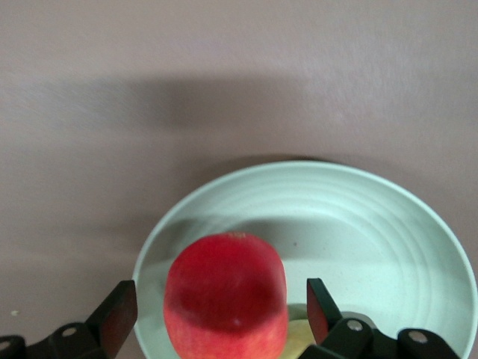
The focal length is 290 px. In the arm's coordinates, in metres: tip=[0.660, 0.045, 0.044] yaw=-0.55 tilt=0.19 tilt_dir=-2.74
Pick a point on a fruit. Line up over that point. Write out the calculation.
Fruit: pixel (226, 295)
Where the gripper would land: (221, 286)
Error right in the picture ≈ 0.006 m
Error up in the picture ≈ 0.006 m, ignoring height (the point only appears below the landing spot because of the viewpoint)
Picture right, in the arm's axes = (cos(yaw), sin(yaw)) = (cos(-0.55), sin(-0.55)) = (0.853, -0.523)
Picture up, in the arm's axes = (-sin(yaw), cos(yaw)) = (0.523, 0.853)
Move = error right × picture right + error up × picture up = 0.006 × (0.853, -0.523) + 0.006 × (0.523, 0.853) = (0.008, 0.002) m
Goal = tip + move = (0.660, 0.045) + (0.008, 0.002) = (0.668, 0.047) m
Distance to move = √(0.008² + 0.002²) = 0.008 m
Lined up to begin with (within 0.02 m)? 0.008 < 0.02, so yes
